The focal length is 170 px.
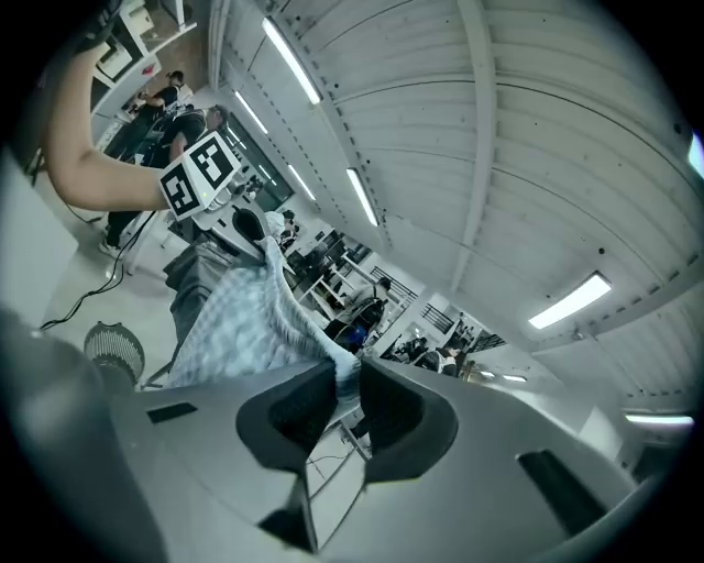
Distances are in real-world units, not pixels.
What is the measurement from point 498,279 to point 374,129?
2651 millimetres

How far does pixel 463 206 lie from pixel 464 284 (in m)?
1.707

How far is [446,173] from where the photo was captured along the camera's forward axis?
4.845 ft

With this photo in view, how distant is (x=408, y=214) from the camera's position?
2598mm

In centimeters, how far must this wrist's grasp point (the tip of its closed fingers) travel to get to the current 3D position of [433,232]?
276.6

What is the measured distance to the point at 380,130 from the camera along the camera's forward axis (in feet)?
5.214

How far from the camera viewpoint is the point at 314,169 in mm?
3685

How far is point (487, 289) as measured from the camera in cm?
231.8

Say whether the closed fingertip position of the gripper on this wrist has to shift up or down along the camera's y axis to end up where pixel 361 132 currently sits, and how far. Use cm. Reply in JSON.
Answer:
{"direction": "up", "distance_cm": 199.4}

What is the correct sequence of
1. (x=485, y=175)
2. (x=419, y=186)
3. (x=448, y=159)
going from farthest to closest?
(x=419, y=186) → (x=448, y=159) → (x=485, y=175)

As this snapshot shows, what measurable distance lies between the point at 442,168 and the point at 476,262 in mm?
1450

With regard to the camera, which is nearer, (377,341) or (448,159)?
(448,159)

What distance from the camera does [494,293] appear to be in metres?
2.219

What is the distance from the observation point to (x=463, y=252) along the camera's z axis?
2.014 meters

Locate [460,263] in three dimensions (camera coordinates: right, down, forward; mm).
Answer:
(1650, -210, 2256)

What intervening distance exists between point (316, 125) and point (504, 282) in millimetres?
3870

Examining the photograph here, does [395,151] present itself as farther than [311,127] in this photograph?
No

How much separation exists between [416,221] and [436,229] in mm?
380

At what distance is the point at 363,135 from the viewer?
1.831m

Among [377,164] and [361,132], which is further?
[377,164]

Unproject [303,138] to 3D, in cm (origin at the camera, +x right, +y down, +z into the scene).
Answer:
(-102.0, -290.6, 277.8)

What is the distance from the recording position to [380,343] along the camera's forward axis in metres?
3.360

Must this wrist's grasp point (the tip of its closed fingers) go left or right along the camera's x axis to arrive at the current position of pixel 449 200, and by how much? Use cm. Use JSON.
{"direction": "right", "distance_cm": 119.3}

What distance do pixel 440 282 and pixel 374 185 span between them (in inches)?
94.67

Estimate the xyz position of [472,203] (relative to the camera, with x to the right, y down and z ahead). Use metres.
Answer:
(1.190, -0.724, 1.346)

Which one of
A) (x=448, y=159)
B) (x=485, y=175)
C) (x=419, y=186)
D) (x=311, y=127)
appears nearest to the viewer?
(x=485, y=175)

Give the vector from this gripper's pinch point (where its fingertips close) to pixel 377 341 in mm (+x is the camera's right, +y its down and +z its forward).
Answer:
(559, 1321, 3267)
